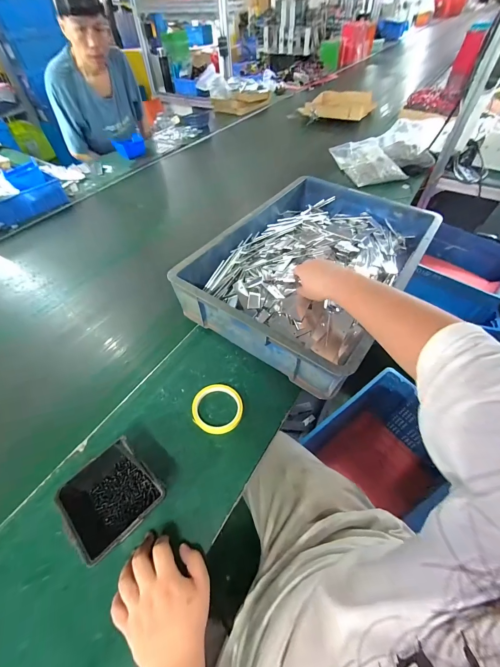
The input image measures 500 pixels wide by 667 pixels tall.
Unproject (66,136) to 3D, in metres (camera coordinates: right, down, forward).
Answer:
(-0.909, -0.978, 1.363)

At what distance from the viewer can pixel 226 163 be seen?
1.72 m

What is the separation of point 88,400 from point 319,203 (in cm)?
84.0

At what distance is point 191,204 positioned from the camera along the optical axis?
56.94 inches

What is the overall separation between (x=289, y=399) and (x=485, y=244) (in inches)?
47.01

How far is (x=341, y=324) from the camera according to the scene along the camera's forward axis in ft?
2.16

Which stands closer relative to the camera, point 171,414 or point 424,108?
point 171,414

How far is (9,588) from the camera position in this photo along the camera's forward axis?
388mm

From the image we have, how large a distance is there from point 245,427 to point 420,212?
73.0 centimetres

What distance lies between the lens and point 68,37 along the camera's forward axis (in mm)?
1132

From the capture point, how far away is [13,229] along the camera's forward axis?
0.97 metres

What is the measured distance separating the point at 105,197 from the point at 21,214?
30.3 cm

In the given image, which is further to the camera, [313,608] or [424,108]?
[424,108]

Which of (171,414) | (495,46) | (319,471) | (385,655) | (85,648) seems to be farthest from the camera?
(495,46)

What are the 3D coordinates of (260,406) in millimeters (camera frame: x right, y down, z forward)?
(20, 140, 530)

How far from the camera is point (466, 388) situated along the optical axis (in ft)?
0.95

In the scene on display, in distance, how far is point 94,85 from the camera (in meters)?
1.29

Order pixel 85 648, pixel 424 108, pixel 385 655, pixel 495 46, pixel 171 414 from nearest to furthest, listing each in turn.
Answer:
pixel 385 655, pixel 85 648, pixel 171 414, pixel 495 46, pixel 424 108

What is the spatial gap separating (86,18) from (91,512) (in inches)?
66.99

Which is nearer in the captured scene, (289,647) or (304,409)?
(289,647)

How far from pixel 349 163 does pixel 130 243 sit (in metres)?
0.98

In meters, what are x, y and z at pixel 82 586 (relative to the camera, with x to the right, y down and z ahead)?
(-0.234, 0.354, 0.384)

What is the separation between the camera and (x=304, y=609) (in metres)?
0.33
